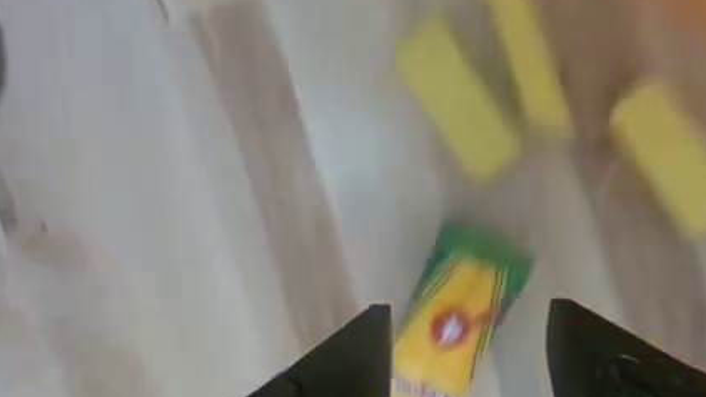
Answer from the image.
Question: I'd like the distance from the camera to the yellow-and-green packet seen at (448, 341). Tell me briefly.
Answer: About 18.8 cm.

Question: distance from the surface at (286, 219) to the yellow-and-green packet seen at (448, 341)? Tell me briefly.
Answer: Best guess: 7.8 cm.

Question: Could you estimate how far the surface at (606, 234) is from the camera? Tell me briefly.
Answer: About 19.3 cm.

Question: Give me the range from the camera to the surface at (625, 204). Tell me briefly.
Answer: Somewhere near 19.1 cm.

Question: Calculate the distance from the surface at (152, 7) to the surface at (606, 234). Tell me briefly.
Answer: Roughly 19.0 cm in a straight line.

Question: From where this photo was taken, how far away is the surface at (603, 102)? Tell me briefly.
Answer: I'd estimate 18.9 cm.

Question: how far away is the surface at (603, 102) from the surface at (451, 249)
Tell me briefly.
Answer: Close to 7.7 cm.

